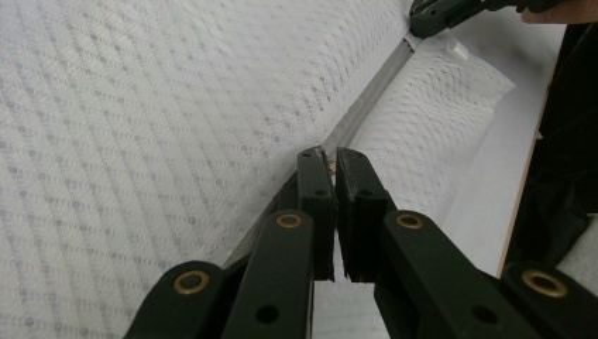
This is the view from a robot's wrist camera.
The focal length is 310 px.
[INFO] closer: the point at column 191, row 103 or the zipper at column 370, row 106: the point at column 191, row 103
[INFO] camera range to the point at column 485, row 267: 7.4 inches
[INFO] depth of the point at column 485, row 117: 7.5 inches
